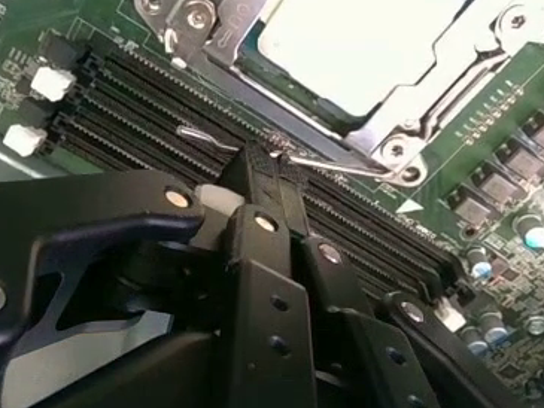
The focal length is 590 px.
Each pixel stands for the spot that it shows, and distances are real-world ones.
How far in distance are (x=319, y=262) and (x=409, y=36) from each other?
0.073m

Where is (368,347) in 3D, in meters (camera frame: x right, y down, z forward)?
(0.015, 0.023, 0.094)

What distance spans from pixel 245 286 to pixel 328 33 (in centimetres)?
8.9

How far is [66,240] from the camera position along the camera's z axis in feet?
0.280

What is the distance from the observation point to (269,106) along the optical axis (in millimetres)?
175

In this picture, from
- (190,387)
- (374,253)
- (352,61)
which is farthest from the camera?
(374,253)

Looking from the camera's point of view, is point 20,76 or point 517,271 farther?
point 517,271

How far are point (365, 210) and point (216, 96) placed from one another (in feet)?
0.199

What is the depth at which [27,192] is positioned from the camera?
89 millimetres

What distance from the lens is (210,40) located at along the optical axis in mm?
159

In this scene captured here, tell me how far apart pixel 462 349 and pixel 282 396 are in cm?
5.5

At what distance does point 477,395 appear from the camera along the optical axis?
10.3cm

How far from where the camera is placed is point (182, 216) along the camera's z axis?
10.6 cm

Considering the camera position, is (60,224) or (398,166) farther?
(398,166)

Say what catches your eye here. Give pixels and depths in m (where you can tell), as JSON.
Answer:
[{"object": "thin wire lever", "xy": [334, 161]}, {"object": "cpu cover", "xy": [498, 9], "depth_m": 0.157}]

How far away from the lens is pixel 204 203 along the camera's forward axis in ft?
0.408

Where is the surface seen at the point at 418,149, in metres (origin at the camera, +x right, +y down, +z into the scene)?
(0.043, -0.016, 0.180)

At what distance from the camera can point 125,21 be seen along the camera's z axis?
16.2 centimetres
